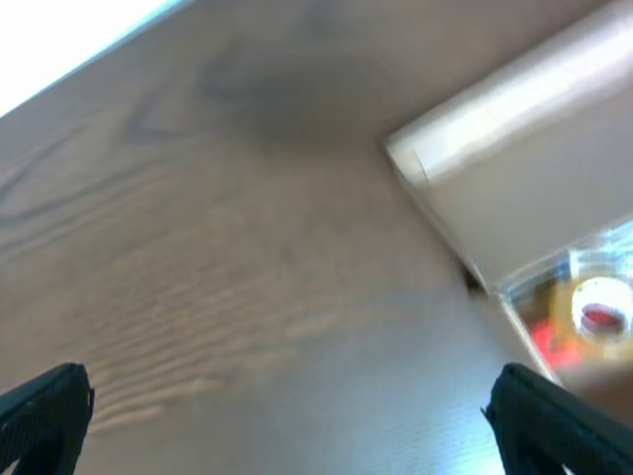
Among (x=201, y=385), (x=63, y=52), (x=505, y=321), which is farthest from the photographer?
(x=63, y=52)

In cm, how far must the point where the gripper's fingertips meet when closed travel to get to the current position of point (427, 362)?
26.9

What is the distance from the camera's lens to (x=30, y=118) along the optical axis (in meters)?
0.435

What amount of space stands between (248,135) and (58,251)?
224mm

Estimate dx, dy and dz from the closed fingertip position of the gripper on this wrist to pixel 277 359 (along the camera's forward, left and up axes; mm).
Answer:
(264, 25, -69)

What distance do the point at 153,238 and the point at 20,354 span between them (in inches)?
7.22

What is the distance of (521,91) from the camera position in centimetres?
33.3

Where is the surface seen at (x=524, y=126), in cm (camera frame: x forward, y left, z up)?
(34.8, -16.2, 8.8)

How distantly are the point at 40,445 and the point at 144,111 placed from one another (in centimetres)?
38.9

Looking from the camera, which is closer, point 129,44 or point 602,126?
point 602,126

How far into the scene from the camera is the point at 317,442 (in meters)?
0.345

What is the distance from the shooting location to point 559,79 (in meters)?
0.337

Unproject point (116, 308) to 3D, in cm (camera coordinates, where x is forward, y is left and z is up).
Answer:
(39.0, 18.9, -6.7)

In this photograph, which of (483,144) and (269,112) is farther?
(269,112)

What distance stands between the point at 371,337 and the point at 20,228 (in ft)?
1.211

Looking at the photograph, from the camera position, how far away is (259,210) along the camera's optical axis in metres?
0.378

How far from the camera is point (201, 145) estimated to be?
395mm

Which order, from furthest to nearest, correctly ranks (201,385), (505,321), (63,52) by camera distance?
(63,52)
(201,385)
(505,321)

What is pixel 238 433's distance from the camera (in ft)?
1.170

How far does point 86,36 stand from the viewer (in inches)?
15.40

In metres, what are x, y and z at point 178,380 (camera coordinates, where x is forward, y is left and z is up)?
(0.371, 0.123, -0.127)

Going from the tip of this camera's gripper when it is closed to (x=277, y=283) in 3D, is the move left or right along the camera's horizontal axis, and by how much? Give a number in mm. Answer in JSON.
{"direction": "left", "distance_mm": 26}

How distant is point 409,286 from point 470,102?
0.148 metres

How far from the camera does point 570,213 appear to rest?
0.334 meters

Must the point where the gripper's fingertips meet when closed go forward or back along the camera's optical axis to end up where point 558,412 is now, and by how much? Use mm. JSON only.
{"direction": "back", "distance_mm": 17}

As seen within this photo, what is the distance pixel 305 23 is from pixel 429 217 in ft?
0.690
